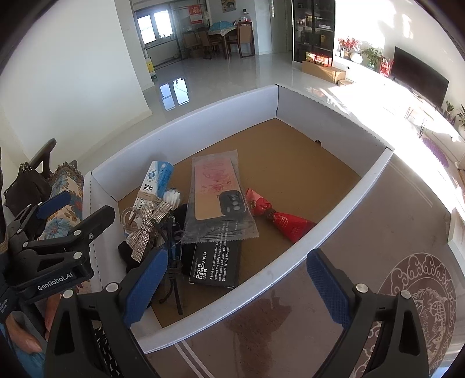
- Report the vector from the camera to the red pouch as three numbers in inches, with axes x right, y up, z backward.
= (2.6, -1.1, -10.5)
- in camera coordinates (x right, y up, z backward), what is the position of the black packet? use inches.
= (-0.9, -3.2, -8.7)
